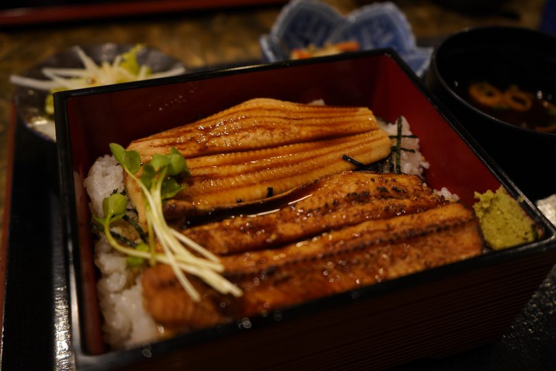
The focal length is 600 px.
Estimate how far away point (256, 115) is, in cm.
25.8
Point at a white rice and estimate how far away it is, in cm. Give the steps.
Location: (125, 281)
Edge pixels: (98, 283), (417, 140)
Apparent size = √((417 − 98)² + (283 − 140)²) = 350 px
Real size ≈ 12.6 cm
Distance = focal length × real size ÷ apparent size = 600 × 12.6 ÷ 350 = 21.6 cm
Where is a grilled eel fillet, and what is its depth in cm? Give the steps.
Location: (325, 251)
Edge pixels: (147, 306), (468, 209)
Apparent size = √((468 − 147)² + (306 − 209)²) = 335 px
Real size ≈ 11.4 cm
Distance = focal length × real size ÷ apparent size = 600 × 11.4 ÷ 335 = 20.4 cm
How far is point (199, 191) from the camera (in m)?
0.23
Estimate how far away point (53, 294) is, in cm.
25.2
